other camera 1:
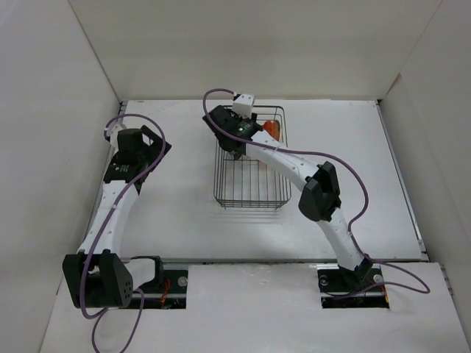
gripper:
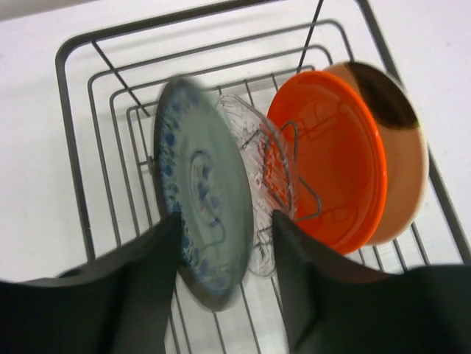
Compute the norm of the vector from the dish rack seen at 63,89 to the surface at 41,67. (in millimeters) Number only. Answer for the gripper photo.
170

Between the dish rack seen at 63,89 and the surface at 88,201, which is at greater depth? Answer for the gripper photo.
surface at 88,201

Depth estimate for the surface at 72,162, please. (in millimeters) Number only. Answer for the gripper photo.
205

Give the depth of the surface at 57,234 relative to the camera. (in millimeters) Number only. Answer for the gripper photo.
303

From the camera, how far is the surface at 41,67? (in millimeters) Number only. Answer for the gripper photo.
337

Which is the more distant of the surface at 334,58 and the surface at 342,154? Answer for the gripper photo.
surface at 334,58

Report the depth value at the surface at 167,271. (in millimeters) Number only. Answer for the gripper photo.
110

